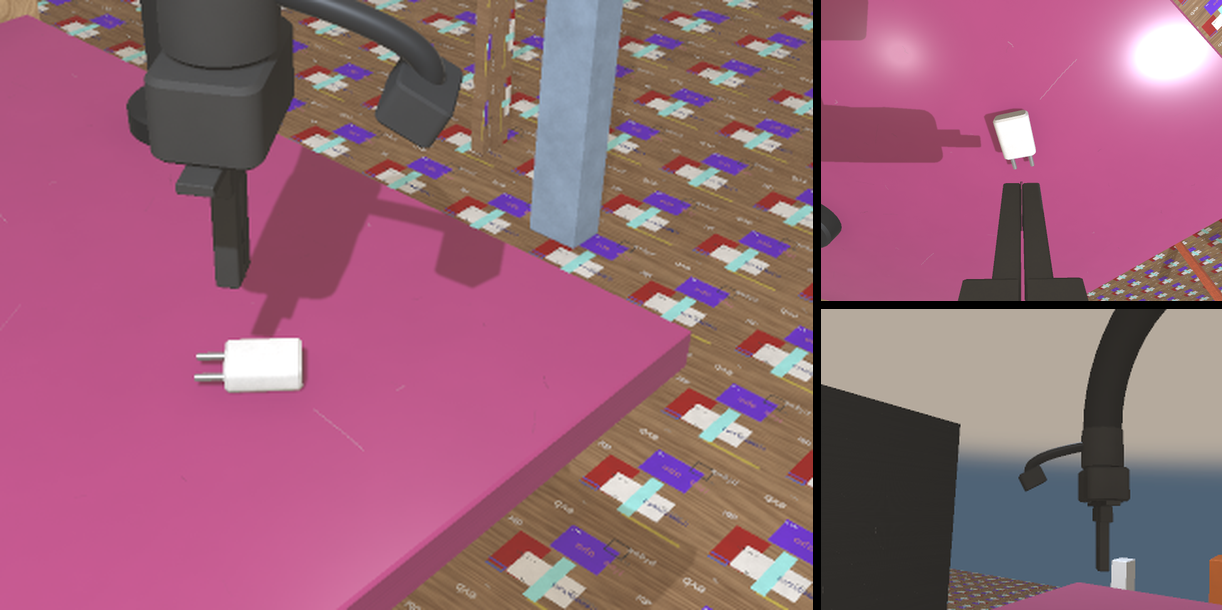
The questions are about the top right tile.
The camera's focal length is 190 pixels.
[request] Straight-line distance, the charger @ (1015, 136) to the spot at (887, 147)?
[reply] Approximately 14.2 cm.
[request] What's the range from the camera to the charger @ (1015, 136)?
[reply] Looks like 17.6 cm.
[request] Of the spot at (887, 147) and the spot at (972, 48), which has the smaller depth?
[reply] The spot at (972, 48) is the nearer one.
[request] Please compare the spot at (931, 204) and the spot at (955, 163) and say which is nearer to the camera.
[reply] The spot at (955, 163), I think.
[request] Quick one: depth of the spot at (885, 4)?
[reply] Depth: 14.2 cm.
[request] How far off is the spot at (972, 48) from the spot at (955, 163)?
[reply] Around 12.0 cm, point to point.
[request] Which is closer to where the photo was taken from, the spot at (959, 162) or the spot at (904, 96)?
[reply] Should be the spot at (904, 96).
